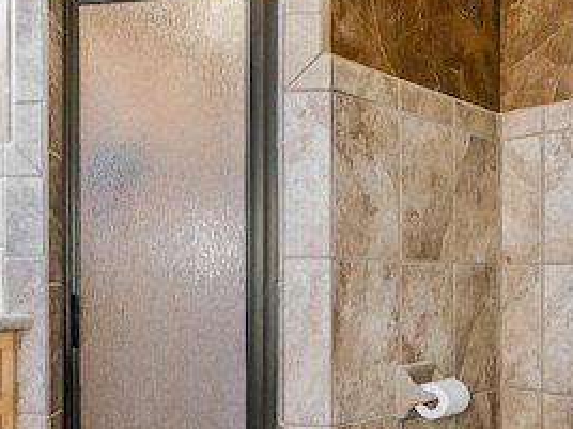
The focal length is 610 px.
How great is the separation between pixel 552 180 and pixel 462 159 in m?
0.28

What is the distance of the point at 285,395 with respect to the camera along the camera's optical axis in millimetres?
1431

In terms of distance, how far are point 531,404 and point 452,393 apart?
1.49 ft

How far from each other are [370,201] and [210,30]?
0.60m

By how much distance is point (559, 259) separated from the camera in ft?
6.34

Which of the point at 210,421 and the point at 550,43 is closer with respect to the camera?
the point at 210,421

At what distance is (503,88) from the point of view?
2.10 meters

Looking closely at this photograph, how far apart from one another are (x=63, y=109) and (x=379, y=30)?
32.8 inches

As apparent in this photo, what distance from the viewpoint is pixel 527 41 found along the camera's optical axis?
2.08 metres

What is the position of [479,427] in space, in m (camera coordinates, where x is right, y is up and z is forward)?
(0.56, -0.64, 1.88)

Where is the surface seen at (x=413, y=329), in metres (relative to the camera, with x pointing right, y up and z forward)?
(0.32, -0.31, 1.67)

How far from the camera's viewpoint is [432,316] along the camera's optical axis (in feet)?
5.69

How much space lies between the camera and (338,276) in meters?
1.48

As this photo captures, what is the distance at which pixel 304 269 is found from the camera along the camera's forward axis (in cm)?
146

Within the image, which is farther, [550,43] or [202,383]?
[550,43]

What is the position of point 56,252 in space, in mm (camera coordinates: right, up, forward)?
(-593, -97, 1479)

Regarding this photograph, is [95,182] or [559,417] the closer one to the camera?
[95,182]

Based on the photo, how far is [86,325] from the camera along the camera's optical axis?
1518 millimetres

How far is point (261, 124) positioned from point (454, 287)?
2.37 ft

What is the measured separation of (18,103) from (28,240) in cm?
35

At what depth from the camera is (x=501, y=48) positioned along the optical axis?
2.12 meters
